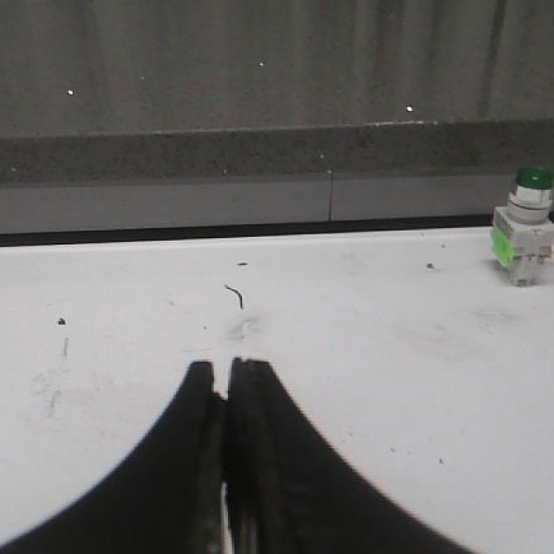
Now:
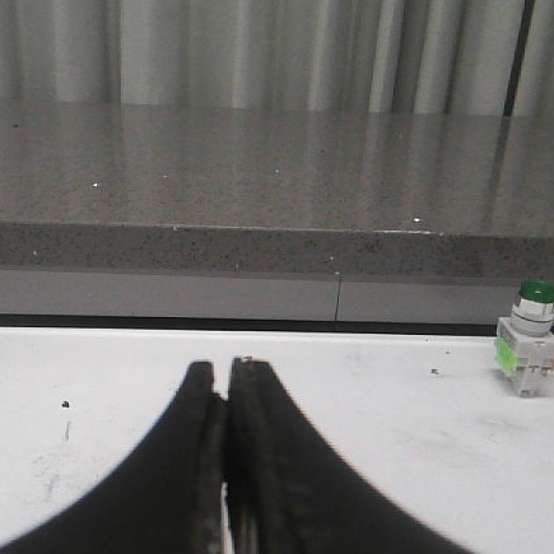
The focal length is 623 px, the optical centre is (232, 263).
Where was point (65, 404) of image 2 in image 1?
[61, 321]
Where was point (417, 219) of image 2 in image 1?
[410, 108]
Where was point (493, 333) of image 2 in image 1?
[490, 222]
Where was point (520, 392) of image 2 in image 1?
[516, 282]
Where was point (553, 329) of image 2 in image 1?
[550, 215]
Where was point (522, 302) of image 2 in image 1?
[519, 190]
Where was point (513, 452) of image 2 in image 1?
[509, 341]
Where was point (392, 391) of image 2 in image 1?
[388, 288]
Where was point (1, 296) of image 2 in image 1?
out of view
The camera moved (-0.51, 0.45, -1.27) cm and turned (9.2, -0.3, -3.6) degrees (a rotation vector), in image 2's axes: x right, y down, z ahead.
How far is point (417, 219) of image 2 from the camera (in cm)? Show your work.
In image 1: (410, 108)
Lens distortion: small
Without the rotation = (410, 108) rotated by (-9.2, 0.3, 3.6) degrees = (415, 222)
Parallax in y = 222 − 219 = 3 px, too small to triangulate
Depth ≈ 54.1 cm
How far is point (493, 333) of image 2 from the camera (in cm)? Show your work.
In image 1: (490, 222)
Lens distortion: small
Without the rotation = (490, 222) rotated by (-9.2, 0.3, 3.6) degrees = (494, 339)
Parallax in y = 339 − 333 = 6 px, too small to triangulate
Depth ≈ 54.5 cm
